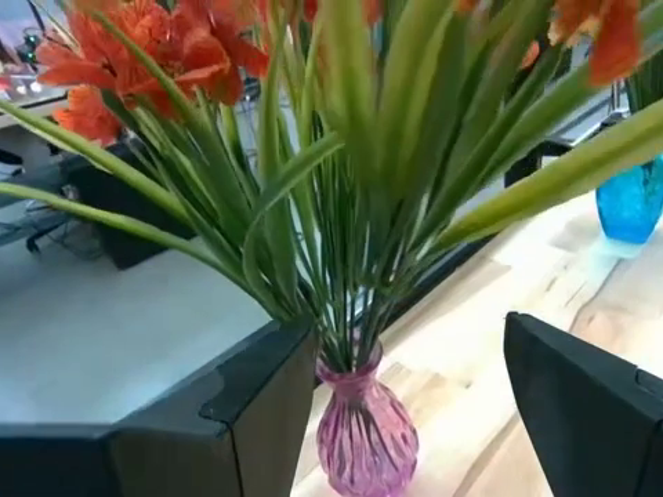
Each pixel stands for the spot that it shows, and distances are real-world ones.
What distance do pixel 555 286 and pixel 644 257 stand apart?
0.331 feet

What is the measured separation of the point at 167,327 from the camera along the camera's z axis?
6.546ft

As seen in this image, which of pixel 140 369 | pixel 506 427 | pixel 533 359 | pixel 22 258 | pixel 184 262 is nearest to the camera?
pixel 533 359

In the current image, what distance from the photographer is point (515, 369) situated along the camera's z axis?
0.095 m

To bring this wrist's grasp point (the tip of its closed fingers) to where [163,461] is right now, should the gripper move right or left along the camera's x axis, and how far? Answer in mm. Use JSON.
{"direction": "left", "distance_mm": 36}

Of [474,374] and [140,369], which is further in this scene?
[140,369]

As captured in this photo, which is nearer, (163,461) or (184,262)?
(163,461)

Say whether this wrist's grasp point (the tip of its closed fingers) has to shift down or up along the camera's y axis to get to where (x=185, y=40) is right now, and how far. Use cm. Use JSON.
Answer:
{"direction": "up", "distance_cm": 7.0}

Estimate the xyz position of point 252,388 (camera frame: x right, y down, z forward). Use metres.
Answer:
(-0.012, 0.022, 0.070)

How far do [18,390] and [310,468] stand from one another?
6.551 feet

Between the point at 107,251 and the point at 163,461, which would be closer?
the point at 163,461

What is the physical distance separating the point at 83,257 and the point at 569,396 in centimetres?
307.6

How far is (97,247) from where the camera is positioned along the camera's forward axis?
2824 millimetres

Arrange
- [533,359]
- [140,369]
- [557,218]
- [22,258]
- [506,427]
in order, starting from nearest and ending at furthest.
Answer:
[533,359], [506,427], [557,218], [140,369], [22,258]

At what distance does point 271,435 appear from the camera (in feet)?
0.245

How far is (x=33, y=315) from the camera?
230.6 cm

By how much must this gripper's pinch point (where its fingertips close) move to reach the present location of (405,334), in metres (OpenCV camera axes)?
(0.046, 0.056, 0.283)

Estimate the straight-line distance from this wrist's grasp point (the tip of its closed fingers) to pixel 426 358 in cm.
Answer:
27.2

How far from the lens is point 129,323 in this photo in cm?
208.6

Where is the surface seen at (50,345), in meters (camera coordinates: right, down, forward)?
(-1.228, 0.428, 2.061)

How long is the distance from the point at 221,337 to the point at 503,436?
5.522 ft

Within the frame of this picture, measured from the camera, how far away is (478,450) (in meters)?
0.285

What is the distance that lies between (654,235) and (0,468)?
546 millimetres

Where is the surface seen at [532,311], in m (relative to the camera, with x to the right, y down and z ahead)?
(0.180, 0.056, 0.385)

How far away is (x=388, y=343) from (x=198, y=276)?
6.742ft

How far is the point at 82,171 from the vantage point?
2383 millimetres

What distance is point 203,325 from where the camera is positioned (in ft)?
6.431
